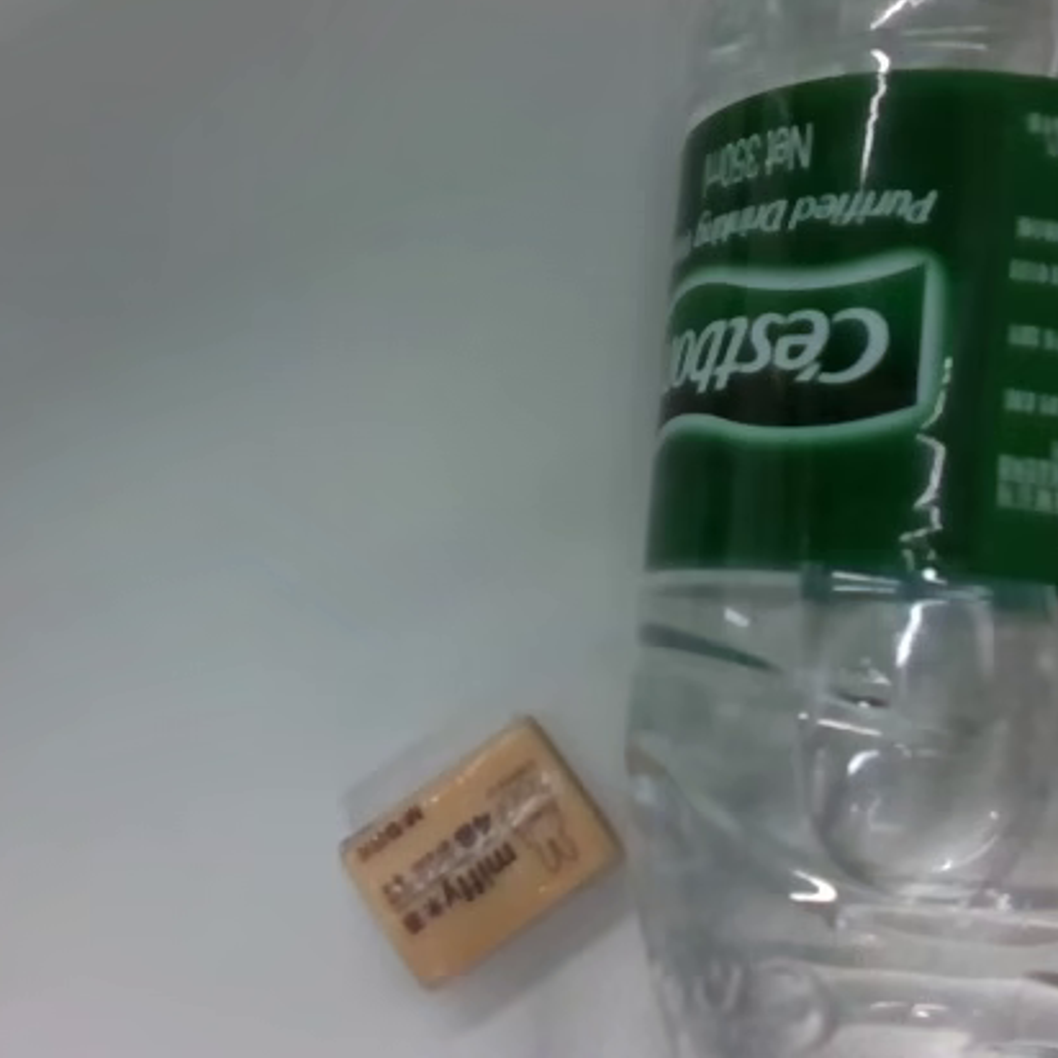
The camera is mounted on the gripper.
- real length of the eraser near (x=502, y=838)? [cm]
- about 3.3 centimeters
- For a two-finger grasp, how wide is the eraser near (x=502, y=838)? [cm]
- about 2.2 centimeters
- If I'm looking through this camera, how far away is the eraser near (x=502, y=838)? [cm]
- about 21.2 centimeters
